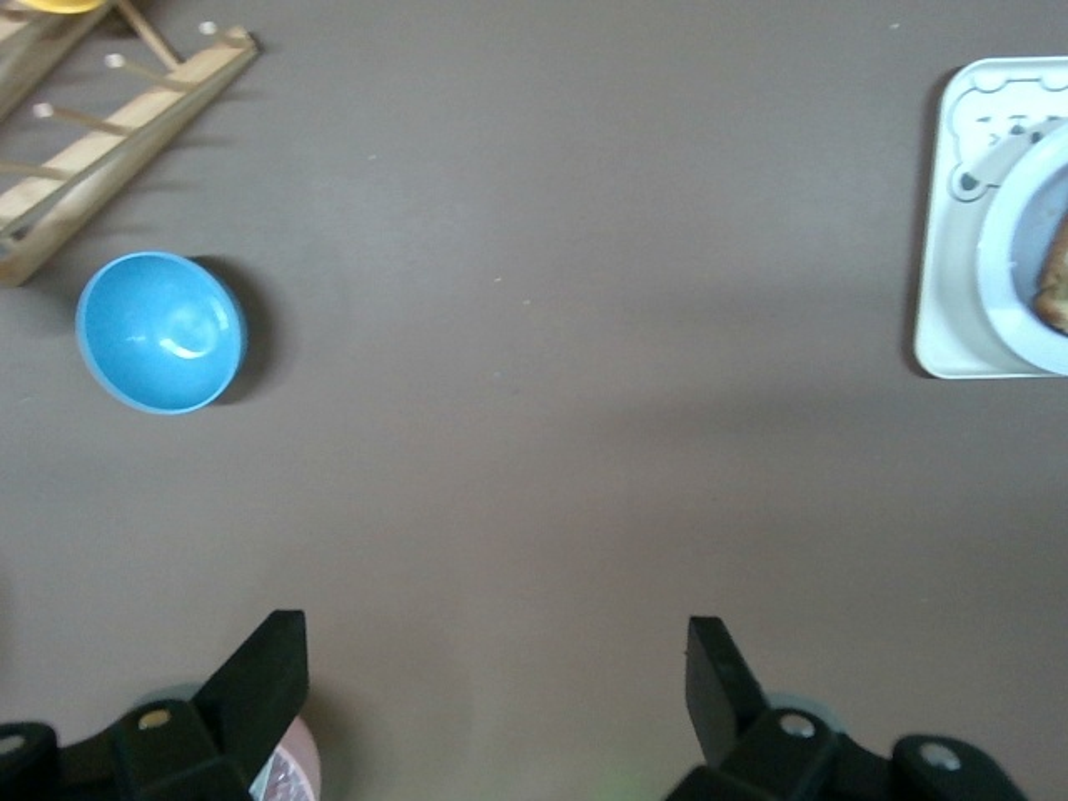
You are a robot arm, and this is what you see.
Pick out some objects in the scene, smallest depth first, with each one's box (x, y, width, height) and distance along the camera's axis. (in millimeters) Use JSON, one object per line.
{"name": "wooden dish rack", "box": [0, 0, 259, 287], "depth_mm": 519}
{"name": "white tray", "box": [914, 57, 154, 322], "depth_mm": 545}
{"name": "white plate", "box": [976, 127, 92, 247], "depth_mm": 548}
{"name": "blue bowl", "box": [77, 252, 170, 162], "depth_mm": 575}

